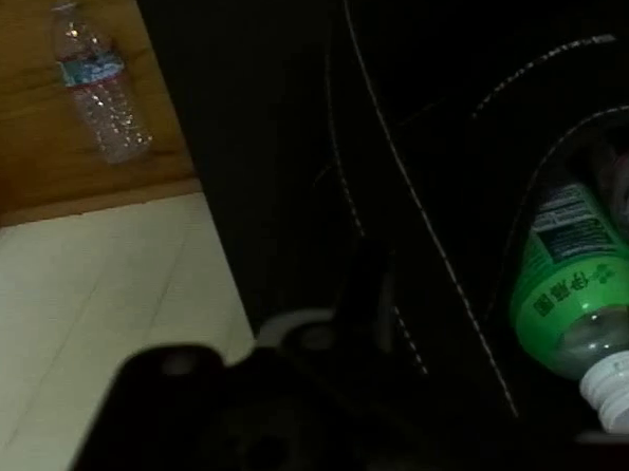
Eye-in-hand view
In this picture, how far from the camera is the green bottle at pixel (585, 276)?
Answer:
11.8 in
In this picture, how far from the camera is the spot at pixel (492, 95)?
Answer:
15.2 in
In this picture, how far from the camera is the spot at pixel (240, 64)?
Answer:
20.3 in
